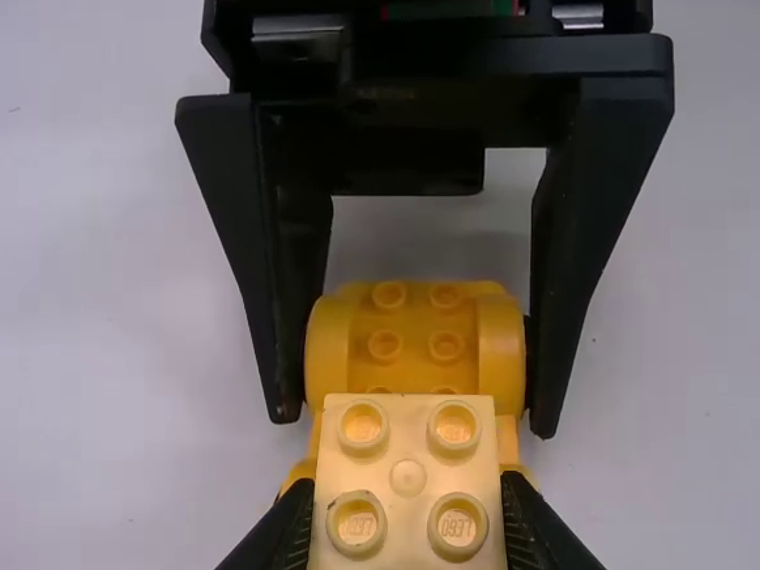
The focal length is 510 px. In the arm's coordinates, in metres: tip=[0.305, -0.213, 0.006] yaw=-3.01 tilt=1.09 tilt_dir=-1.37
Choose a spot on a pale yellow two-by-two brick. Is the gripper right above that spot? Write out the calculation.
Pale yellow two-by-two brick: pixel (408, 475)
Going straight down, the gripper lands at: (408, 503)
Offset right in the picture: about 0.002 m
Offset up in the picture: about 0.001 m
Picture right, in the arm's axes = (cos(yaw), sin(yaw)) = (cos(-3.01), sin(-3.01)) = (-0.991, -0.131)
Picture up, in the arm's axes = (-sin(yaw), cos(yaw)) = (0.131, -0.991)
Move = offset right * picture right + offset up * picture up = 0.002 * (-0.991, -0.131) + 0.001 * (0.131, -0.991) = (-0.002, -0.001) m
New position = tip + move = (0.305, -0.213) + (-0.002, -0.001) = (0.303, -0.214) m
Distance to move = sqrt((-0.002)^2 + (-0.001)^2) = 0.002 m
Lined up (within 0.02 m)? 0.002 < 0.02, so yes
